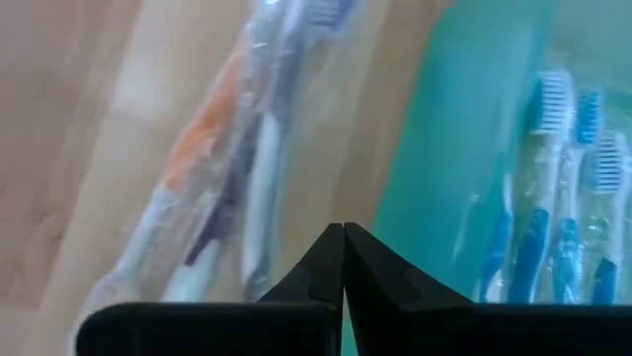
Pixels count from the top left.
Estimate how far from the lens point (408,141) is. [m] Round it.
approx. 0.14 meters
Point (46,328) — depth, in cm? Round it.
approx. 11 centimeters
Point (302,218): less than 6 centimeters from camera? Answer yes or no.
no
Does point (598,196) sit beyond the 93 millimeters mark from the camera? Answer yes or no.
yes
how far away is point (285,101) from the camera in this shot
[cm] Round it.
approx. 13 centimeters
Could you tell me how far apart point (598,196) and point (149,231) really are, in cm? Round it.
approx. 21 centimeters
